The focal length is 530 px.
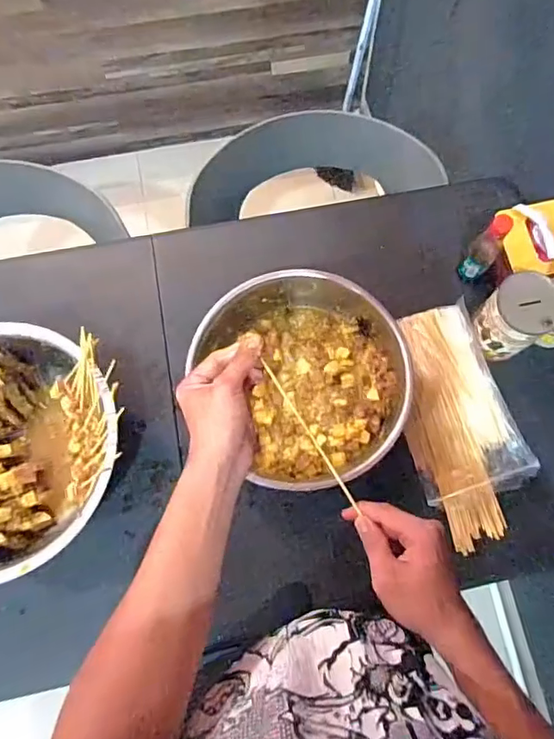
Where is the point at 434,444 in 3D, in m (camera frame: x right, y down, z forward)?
(0.220, 0.102, 0.720)

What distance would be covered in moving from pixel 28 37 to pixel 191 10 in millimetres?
404

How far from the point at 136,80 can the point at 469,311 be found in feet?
3.938

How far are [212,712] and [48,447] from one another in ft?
1.529

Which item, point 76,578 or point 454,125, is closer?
point 76,578

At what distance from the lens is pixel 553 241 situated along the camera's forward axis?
0.680m

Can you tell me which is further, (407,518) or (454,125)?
(454,125)

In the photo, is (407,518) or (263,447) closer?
(407,518)

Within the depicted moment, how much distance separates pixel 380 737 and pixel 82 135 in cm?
163.0

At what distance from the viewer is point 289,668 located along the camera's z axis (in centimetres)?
37.9

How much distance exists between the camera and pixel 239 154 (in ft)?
2.870

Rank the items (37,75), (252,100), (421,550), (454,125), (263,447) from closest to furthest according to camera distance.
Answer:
(421,550)
(263,447)
(454,125)
(37,75)
(252,100)

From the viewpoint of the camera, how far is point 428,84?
105.2 centimetres

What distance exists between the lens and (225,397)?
1.455 ft

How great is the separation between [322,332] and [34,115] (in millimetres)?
1217

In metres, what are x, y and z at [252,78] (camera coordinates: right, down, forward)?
(-0.068, -0.836, 1.467)

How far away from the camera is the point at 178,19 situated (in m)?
1.308

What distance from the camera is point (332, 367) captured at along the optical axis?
736mm

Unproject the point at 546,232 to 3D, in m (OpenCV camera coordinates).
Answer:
(0.370, -0.188, 0.682)

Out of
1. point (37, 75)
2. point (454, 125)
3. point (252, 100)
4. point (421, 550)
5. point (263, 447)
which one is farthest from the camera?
point (252, 100)

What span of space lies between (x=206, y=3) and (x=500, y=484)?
1.291 meters

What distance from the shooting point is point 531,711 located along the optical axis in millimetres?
404

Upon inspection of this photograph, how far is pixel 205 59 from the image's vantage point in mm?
1412
